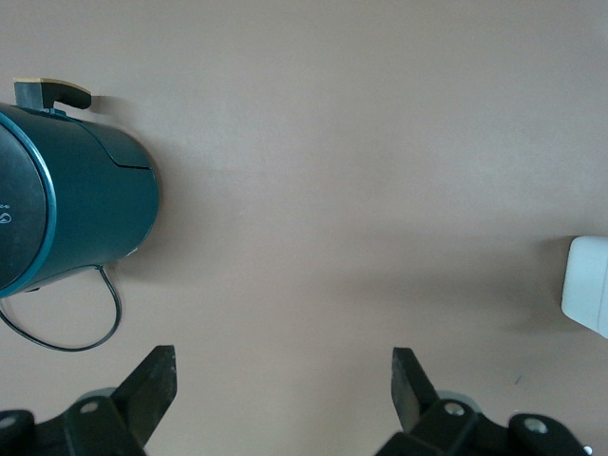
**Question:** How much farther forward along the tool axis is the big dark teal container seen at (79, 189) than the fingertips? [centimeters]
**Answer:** 25

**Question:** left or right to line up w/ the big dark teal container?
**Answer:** left

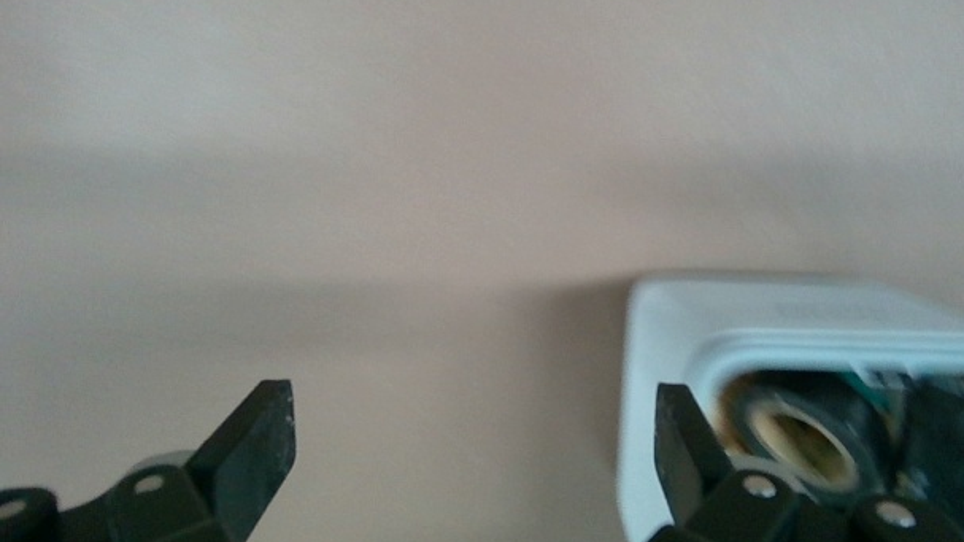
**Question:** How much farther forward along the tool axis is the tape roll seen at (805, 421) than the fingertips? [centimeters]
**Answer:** 5

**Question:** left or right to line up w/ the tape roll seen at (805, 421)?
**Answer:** right

